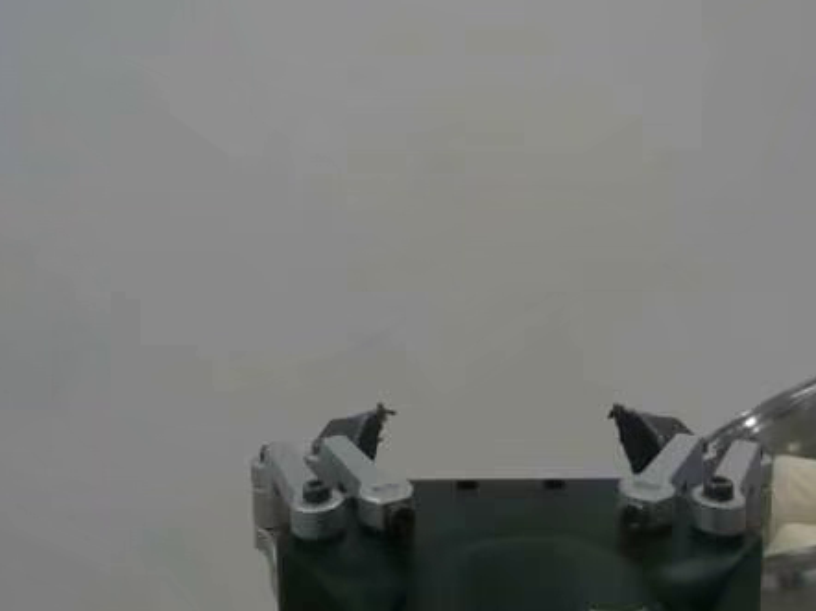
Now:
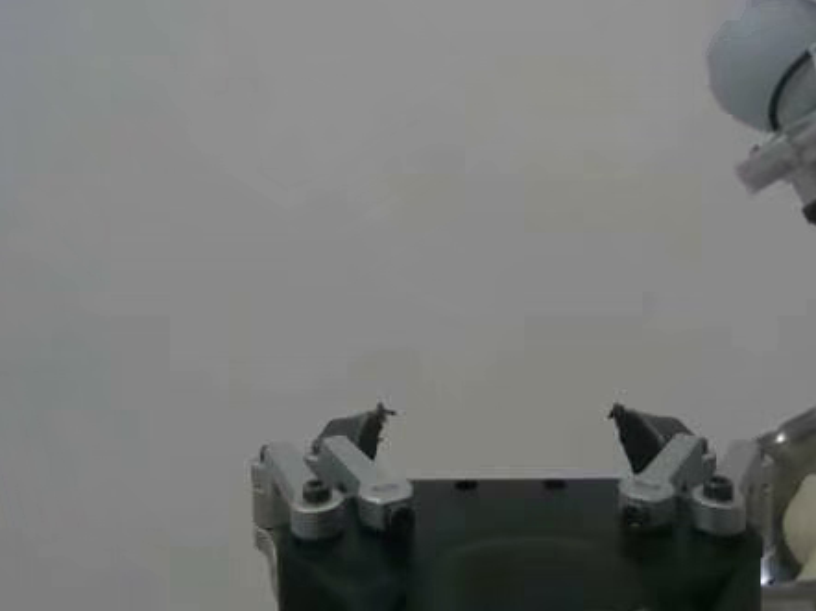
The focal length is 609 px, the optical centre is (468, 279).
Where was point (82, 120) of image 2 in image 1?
[54, 102]
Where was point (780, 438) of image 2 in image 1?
[749, 422]
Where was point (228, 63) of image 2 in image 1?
[204, 45]
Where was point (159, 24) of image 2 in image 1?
[134, 5]
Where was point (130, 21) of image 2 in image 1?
[103, 0]
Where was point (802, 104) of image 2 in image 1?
moved
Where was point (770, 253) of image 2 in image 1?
[746, 242]
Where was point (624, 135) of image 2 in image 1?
[604, 123]
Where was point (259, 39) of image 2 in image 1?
[236, 21]
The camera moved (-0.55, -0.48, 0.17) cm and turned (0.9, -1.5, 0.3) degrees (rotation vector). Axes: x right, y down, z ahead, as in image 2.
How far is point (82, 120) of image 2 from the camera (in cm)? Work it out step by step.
Match in image 1: (54, 102)
Lens distortion: small
Without the rotation = (54, 102) rotated by (-0.9, 1.5, -0.3) degrees = (78, 117)
Shift in x = 78 − 82 = -4 px, too small to triangulate
Depth ≈ 68.0 cm
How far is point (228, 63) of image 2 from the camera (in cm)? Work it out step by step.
Match in image 1: (204, 45)
Lens distortion: small
Without the rotation = (204, 45) rotated by (-0.9, 1.5, -0.3) degrees = (223, 60)
Shift in x = 223 − 228 = -5 px, too small to triangulate
Depth ≈ 70.3 cm
